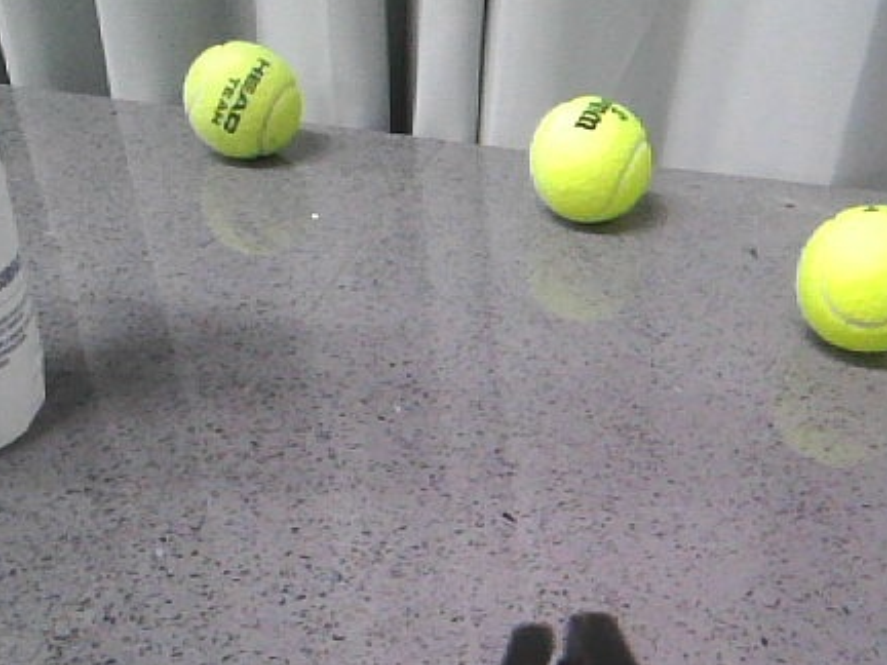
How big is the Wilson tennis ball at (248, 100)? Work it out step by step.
Actual size ≈ 6.6 cm
Edge pixels: (183, 100), (300, 100)
Size in pixels = 300 − 183 = 117 px
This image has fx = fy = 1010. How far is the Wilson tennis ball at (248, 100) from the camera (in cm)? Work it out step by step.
Depth = focal length × actual size ÷ size in pixels = 1010 × 6.6 ÷ 117 = 57.0 cm
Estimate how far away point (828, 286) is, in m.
0.451
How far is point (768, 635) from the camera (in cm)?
32.6
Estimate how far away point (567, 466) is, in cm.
39.1
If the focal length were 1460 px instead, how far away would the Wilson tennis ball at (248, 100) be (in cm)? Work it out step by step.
Depth = focal length × actual size ÷ size in pixels = 1460 × 6.6 ÷ 117 = 82.4 cm
